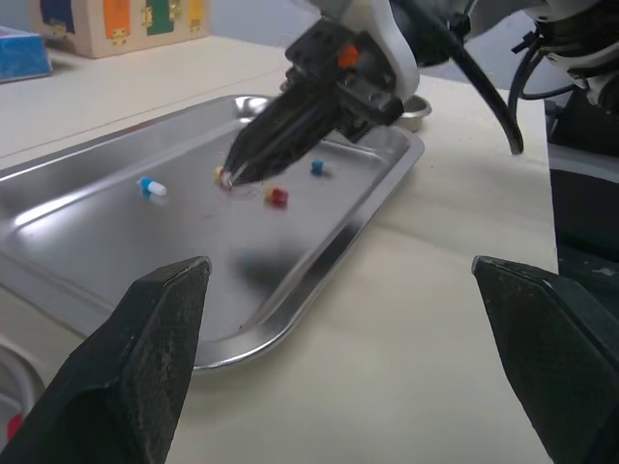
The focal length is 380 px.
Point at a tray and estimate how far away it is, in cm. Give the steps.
Location: (256, 241)
Edges: (25, 298), (410, 168)
Size in the image = √((410 − 25)² + (298 − 168)²) = 406 px
True size ≈ 24.4 cm
Distance = focal length × true size / size in the image = 380 × 24.4 / 406 = 22.8 cm
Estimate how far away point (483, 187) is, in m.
0.326
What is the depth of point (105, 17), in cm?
55.3
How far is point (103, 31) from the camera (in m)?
0.559
